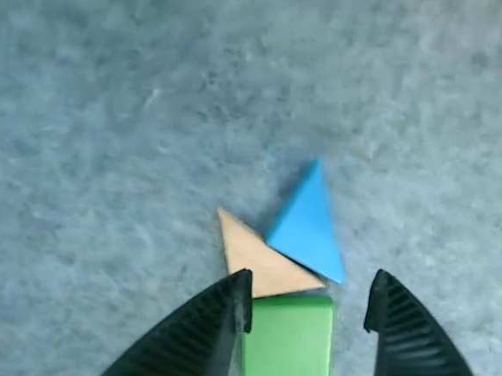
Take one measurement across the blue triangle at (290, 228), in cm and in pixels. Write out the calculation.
Physical span ≈ 2.5 cm
Edge pixels: (265, 234), (332, 220)
Span in pixels = sqrt((332 - 265)^2 + (234 - 220)^2) = 68 px
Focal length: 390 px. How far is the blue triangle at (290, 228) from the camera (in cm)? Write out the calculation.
Depth = focal length * physical span / span in pixels = 390 * 2.5 / 68 = 14.3 cm
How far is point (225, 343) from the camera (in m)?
0.100
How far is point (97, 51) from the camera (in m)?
0.131
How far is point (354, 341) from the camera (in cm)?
16.2
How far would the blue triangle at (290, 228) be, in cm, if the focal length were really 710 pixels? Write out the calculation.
Depth = focal length * physical span / span in pixels = 710 * 2.5 / 68 = 26.1 cm
